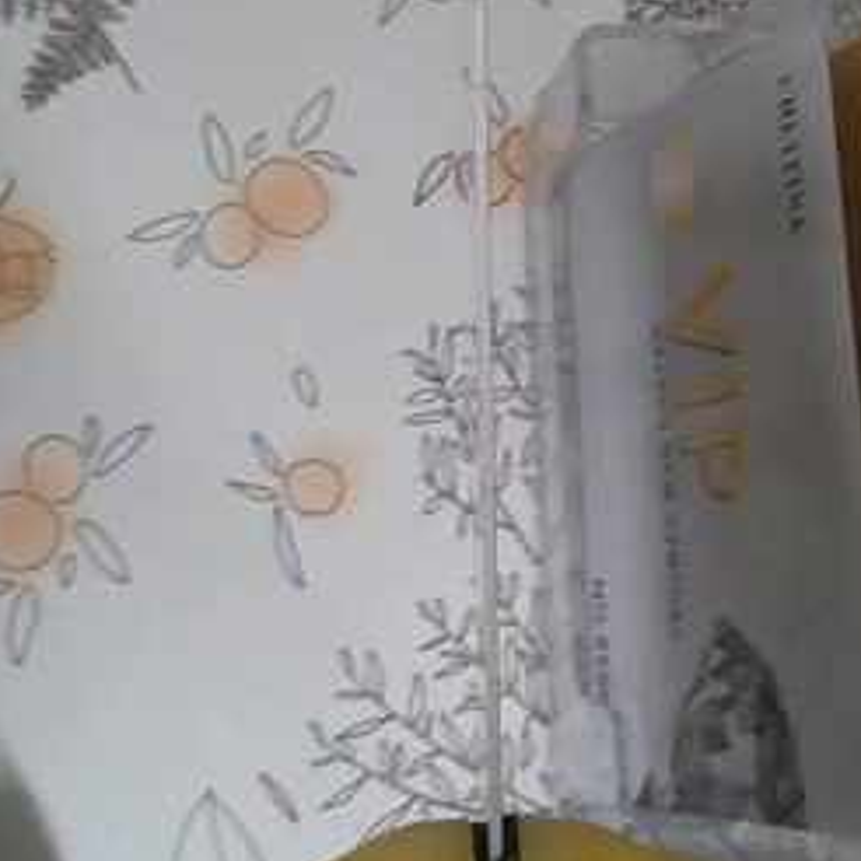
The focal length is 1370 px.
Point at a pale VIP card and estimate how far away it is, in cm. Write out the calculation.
Location: (729, 656)
Opposite edges: (683, 92), (743, 817)
Size in the image = √((743 − 683)² + (817 − 92)²) = 727 px
True size ≈ 8.5 cm
Depth = focal length × true size / size in the image = 1370 × 8.5 / 727 = 16.0 cm
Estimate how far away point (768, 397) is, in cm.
15.0
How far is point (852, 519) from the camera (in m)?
0.14
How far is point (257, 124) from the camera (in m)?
0.20
